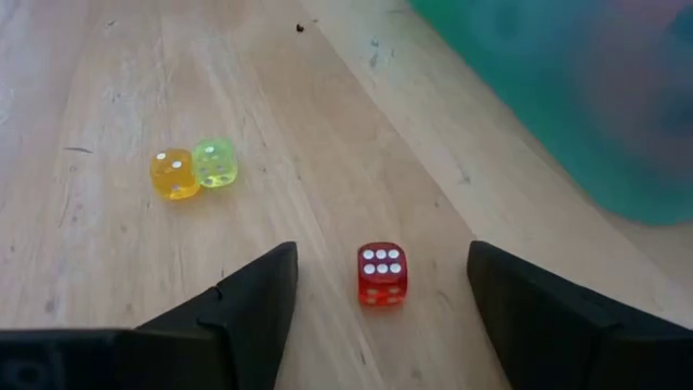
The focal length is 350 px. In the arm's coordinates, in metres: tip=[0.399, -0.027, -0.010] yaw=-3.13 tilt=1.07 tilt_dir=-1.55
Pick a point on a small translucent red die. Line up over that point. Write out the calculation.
Small translucent red die: pixel (381, 272)
Where the gripper would land: (381, 257)
Error right in the picture: about -0.002 m
Error up in the picture: about -0.011 m
Picture right, in the arm's axes = (cos(yaw), sin(yaw)) = (cos(-3.13), sin(-3.13)) = (-1.000, -0.012)
Picture up, in the arm's axes = (-sin(yaw), cos(yaw)) = (0.012, -1.000)
Move = error right * picture right + error up * picture up = -0.002 * (-1.000, -0.012) + (-0.011) * (0.012, -1.000) = (0.002, 0.011) m
New position = tip + move = (0.399, -0.027) + (0.002, 0.011) = (0.401, -0.016) m
Distance to move = sqrt(0.002^2 + 0.011^2) = 0.011 m
Lined up before moving (within 0.02 m)? 0.011 < 0.02, so yes
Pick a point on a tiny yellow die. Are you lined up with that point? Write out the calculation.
Tiny yellow die: pixel (174, 172)
Where the gripper would land: (381, 257)
Error right in the picture: about -0.070 m
Error up in the picture: about 0.027 m
Picture right, in the arm's axes = (cos(yaw), sin(yaw)) = (cos(-3.13), sin(-3.13)) = (-1.000, -0.012)
Picture up, in the arm's axes = (-sin(yaw), cos(yaw)) = (0.012, -1.000)
Move = error right * picture right + error up * picture up = -0.070 * (-1.000, -0.012) + 0.027 * (0.012, -1.000) = (0.070, -0.026) m
New position = tip + move = (0.399, -0.027) + (0.070, -0.026) = (0.469, -0.053) m
Distance to move = sqrt(0.070^2 + (-0.026)^2) = 0.075 m
Lined up (within 0.02 m)? 0.075 >= 0.02, so no
